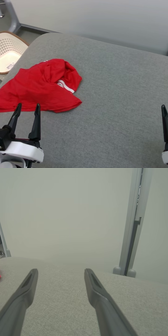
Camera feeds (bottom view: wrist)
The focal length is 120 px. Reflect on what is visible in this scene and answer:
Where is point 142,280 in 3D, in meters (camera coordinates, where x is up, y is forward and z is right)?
(-0.082, 0.362, 0.163)

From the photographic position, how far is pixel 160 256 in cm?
60.2

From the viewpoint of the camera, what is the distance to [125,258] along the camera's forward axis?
2.172ft

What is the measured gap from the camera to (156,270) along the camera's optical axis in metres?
0.624

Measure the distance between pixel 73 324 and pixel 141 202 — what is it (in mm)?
568

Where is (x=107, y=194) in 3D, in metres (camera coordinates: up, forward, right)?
(0.271, 0.592, 0.105)

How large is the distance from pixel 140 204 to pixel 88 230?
25.3 cm

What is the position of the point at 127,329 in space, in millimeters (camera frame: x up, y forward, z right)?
(-39, 59, 21)

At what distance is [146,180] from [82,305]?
560 mm

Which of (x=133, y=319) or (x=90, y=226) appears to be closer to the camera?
(x=133, y=319)

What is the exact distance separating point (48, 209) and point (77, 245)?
11.30 inches

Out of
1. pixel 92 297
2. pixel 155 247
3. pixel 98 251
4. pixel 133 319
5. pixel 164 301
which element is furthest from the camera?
pixel 98 251

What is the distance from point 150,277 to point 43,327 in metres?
0.614

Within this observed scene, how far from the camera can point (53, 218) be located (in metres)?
0.718

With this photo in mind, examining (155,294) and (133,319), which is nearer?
(133,319)

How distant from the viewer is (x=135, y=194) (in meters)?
0.563

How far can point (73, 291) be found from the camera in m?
0.269

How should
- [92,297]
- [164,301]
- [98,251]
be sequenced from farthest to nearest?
1. [98,251]
2. [164,301]
3. [92,297]

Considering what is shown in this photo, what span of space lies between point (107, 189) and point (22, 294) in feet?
2.045

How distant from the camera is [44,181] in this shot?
0.660 metres

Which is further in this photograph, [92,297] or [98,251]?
[98,251]

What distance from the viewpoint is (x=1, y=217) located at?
2.814 feet

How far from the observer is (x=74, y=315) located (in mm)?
204
